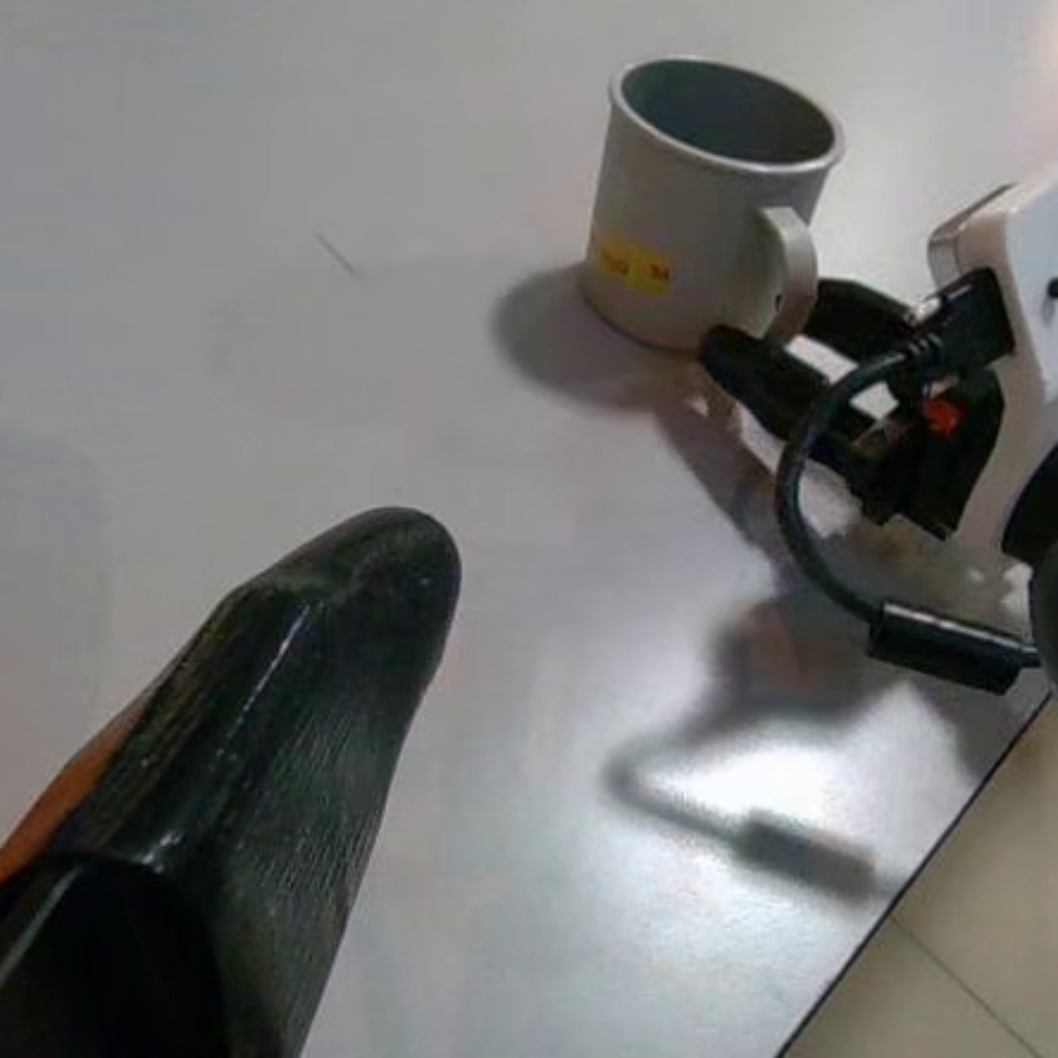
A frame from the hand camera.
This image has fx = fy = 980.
**Question:** Does a 10 cm opening suffice to grasp the mug across its width?
**Answer:** Yes

**Question:** If I'm looking through this camera, how far away is the mug? Measure in centimeters. A rough figure will do. Reply in plain English.
**Answer:** From the look of it, the mug is 31 cm from the camera.

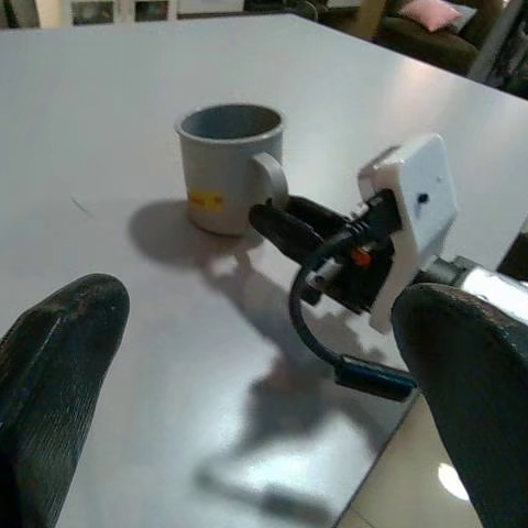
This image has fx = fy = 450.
**Question:** If I'm looking through this camera, how far away is the mug? Measure in centimeters. A rough figure will do. Reply in plain English.
**Answer:** From the look of it, the mug is 31 cm from the camera.

